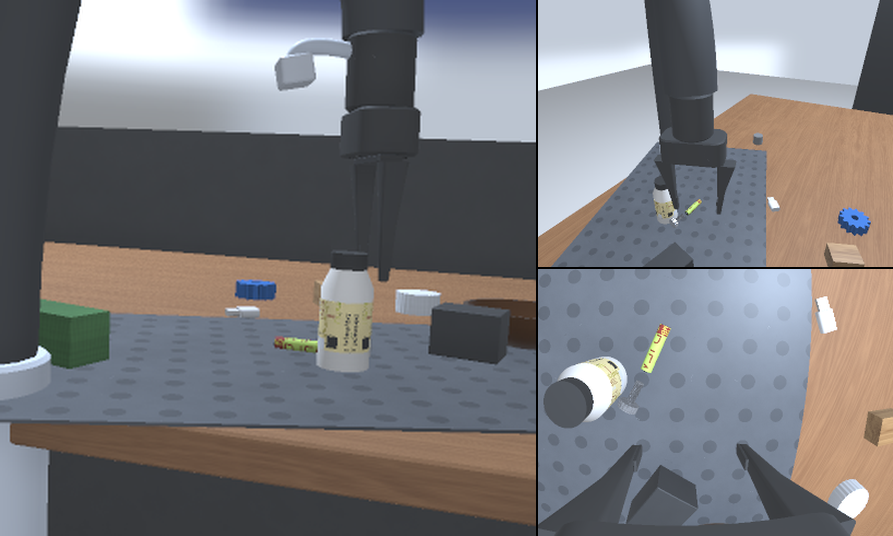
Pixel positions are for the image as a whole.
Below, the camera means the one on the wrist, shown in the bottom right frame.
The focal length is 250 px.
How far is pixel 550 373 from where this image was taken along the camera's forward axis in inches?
8.14

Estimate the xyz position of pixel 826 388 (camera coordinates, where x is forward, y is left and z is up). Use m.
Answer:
(0.255, -0.122, 0.013)

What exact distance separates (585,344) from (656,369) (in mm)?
72

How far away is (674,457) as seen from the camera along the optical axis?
0.815ft

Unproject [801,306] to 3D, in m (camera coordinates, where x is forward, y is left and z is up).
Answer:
(0.226, -0.088, 0.092)

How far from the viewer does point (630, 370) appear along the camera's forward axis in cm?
21.9

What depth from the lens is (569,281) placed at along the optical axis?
0.186 metres

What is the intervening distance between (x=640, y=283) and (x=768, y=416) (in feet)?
0.581

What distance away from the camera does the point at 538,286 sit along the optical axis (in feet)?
0.594

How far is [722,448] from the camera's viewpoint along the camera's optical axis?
0.829 feet

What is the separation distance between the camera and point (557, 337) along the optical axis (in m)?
0.199

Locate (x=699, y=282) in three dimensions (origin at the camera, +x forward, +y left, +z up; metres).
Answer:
(0.207, 0.012, 0.107)

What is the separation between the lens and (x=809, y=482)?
0.286 metres

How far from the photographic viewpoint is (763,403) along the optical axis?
0.807 feet
